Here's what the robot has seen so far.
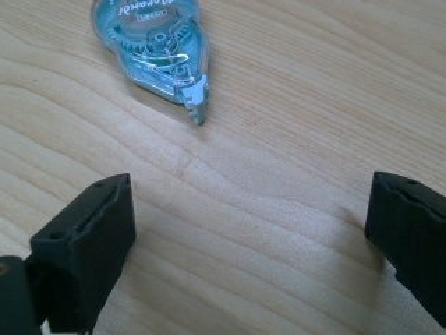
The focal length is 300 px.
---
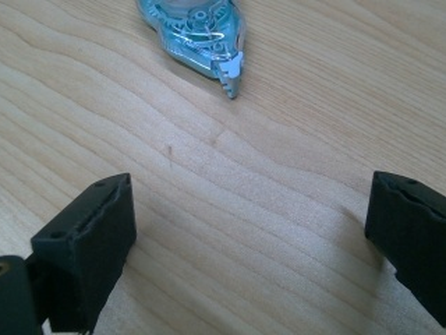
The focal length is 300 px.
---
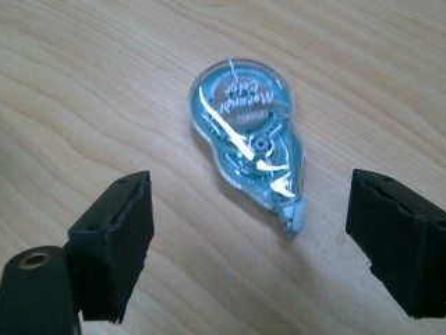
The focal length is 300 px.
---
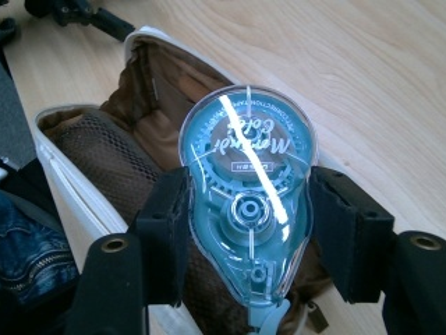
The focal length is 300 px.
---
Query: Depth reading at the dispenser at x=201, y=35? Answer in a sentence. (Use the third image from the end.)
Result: The image puts the dispenser at x=201, y=35 at a depth of 5.3 inches.
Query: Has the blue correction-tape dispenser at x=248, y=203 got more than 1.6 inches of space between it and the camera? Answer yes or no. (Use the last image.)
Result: yes
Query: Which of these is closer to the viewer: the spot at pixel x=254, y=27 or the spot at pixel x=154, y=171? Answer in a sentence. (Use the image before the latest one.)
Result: In the depth comparison of the spot at pixel x=254, y=27 and the spot at pixel x=154, y=171, the closer one is the spot at pixel x=154, y=171.
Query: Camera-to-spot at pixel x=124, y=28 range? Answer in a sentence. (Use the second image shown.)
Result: The z-distance from the camera to the spot at pixel x=124, y=28 is 6.1 inches.
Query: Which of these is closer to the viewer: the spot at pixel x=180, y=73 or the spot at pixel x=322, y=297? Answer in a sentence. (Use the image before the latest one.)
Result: When the spot at pixel x=180, y=73 and the spot at pixel x=322, y=297 are compared by distance to the camera, the closer is the spot at pixel x=322, y=297.
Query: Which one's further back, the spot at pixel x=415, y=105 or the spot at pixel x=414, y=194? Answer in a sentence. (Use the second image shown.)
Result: Comparing the spot at pixel x=415, y=105 with the spot at pixel x=414, y=194, the object at greater depth is the spot at pixel x=415, y=105.
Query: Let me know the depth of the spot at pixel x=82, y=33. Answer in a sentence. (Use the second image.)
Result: The distance between the lens and the spot at pixel x=82, y=33 is 6.0 inches.
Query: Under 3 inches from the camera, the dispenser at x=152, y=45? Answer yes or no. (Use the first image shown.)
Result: no
